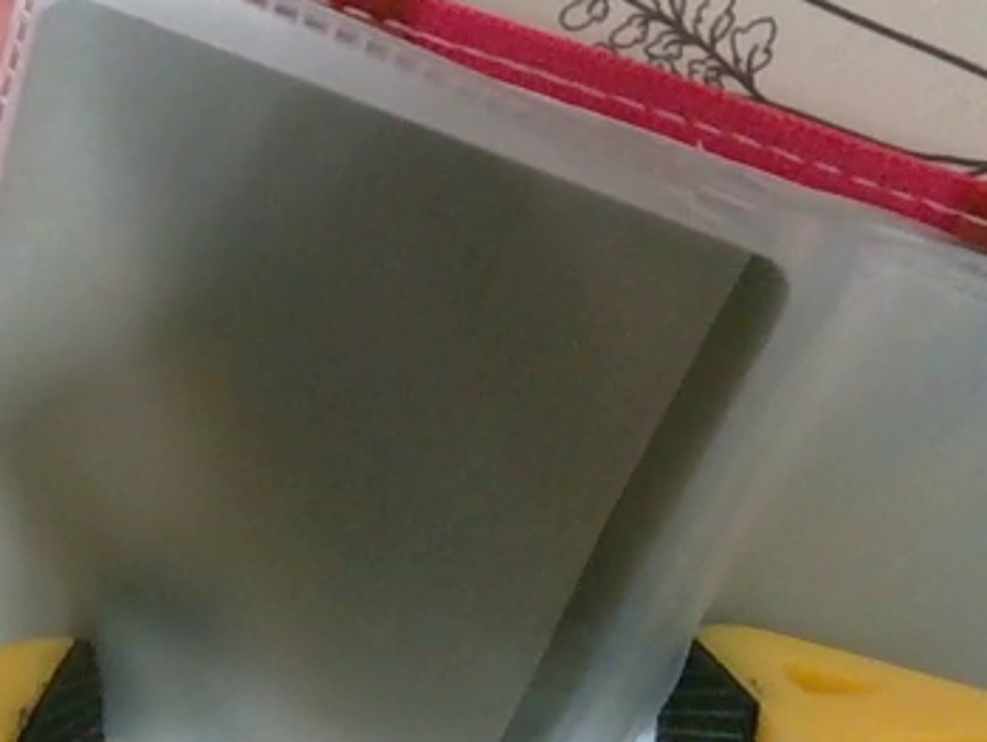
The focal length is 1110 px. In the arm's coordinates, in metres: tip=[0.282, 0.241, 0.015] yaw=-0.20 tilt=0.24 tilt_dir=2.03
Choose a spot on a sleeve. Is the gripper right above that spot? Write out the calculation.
Sleeve: pixel (368, 348)
Where the gripper would land: (388, 681)
Error right in the image ≈ 0.000 m
Error up in the image ≈ 0.032 m
Image right, in the arm's axes = (cos(yaw), sin(yaw)) = (cos(-0.20), sin(-0.20)) = (0.980, -0.199)
Image up, in the arm's axes = (-sin(yaw), cos(yaw)) = (0.199, 0.980)
Move = error right · image right + error up · image up = 0.000 · (0.980, -0.199) + 0.032 · (0.199, 0.980) = (0.006, 0.031) m
Goal = tip + move = (0.282, 0.241) + (0.006, 0.031) = (0.288, 0.272) m
Length of the move = √(0.006² + 0.031²) = 0.032 m
Lined up (within 0.02 m)? 0.032 ≥ 0.02, so no
